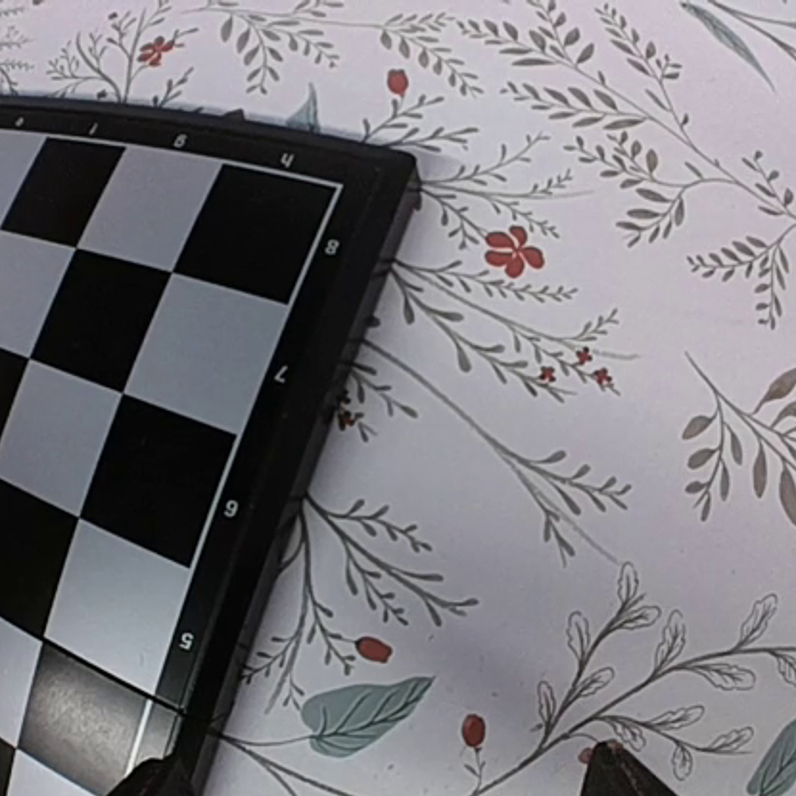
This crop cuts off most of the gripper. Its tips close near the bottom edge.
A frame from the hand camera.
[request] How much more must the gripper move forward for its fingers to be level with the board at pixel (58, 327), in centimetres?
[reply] Counting only the direction the gripper points, the board at pixel (58, 327) is ahead of the jaw tips by 9.0 centimetres.
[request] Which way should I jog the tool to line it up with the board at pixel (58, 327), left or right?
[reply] To bring the tool in line with the board at pixel (58, 327), nudge it left.
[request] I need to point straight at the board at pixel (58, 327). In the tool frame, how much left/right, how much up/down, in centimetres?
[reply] The sideways and vertical offset from the gripper's axis to the board at pixel (58, 327) is 8.2 centimetres to the left and 5.3 centimetres up.
